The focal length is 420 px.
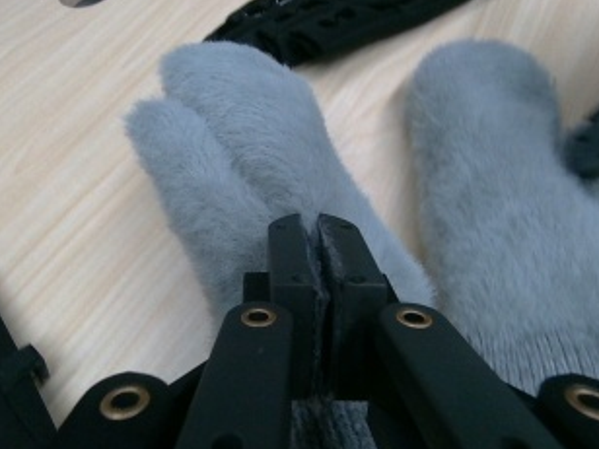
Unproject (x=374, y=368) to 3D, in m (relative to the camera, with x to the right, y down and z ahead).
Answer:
(0.013, 0.026, 0.078)

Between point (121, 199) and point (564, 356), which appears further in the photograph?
point (121, 199)

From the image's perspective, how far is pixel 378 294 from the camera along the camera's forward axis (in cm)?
7.9

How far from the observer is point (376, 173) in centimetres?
22.9

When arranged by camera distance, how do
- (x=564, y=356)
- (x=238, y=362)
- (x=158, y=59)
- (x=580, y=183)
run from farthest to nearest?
(x=158, y=59) → (x=580, y=183) → (x=564, y=356) → (x=238, y=362)

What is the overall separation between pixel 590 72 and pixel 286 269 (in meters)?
0.26

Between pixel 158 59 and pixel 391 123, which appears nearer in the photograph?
pixel 391 123

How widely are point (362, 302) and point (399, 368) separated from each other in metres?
0.02

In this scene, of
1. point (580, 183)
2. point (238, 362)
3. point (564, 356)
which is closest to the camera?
point (238, 362)

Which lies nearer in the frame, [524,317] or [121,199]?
[524,317]

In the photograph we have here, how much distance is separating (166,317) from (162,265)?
2.8cm

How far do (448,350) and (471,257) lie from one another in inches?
4.43

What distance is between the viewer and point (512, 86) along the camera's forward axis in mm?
206

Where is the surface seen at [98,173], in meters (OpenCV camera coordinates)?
(-0.117, -0.029, 0.237)

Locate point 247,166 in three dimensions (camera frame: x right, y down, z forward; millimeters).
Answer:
(-17, -19, 140)

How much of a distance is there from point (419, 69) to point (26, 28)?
293 mm

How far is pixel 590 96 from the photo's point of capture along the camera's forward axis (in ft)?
0.82

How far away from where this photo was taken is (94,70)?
0.924ft

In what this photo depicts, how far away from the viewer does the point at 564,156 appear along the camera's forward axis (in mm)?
188

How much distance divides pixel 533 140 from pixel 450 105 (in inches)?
1.55

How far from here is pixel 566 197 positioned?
17.3 cm

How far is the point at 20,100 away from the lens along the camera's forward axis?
10.66 inches

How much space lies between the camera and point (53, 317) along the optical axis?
19.5 cm
